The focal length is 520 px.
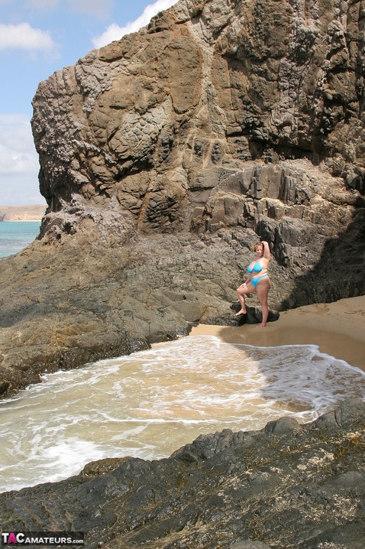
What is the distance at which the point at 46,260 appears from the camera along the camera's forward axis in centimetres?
1127

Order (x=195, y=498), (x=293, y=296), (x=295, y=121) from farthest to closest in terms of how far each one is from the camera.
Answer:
(x=295, y=121) > (x=293, y=296) > (x=195, y=498)

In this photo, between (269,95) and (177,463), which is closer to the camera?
(177,463)

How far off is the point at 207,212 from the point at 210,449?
823cm

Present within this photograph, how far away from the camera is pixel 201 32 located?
12266 millimetres

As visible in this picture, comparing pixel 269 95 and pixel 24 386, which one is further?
pixel 269 95

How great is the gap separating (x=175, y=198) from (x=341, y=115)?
4.01 m

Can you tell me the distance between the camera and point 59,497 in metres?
3.41

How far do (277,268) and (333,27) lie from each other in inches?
208

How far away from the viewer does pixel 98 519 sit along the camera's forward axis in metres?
3.09

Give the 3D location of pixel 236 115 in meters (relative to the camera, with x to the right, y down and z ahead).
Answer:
(1.27, -3.75, 12.26)

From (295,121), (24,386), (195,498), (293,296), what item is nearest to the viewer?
(195,498)

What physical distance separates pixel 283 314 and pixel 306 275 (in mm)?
1130

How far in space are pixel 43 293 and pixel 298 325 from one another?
4515 mm

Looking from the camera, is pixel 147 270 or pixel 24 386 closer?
pixel 24 386

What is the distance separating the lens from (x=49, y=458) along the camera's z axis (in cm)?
446

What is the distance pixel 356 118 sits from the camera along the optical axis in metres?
10.7

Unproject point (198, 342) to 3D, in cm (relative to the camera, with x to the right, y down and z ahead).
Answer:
(25, 106, 804)

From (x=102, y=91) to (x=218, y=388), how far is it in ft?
27.6

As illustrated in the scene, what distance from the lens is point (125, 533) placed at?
2939 millimetres

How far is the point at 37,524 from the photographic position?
307cm

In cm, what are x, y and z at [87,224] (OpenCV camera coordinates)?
(-218, -115, 1187)

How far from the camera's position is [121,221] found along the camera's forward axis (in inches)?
463
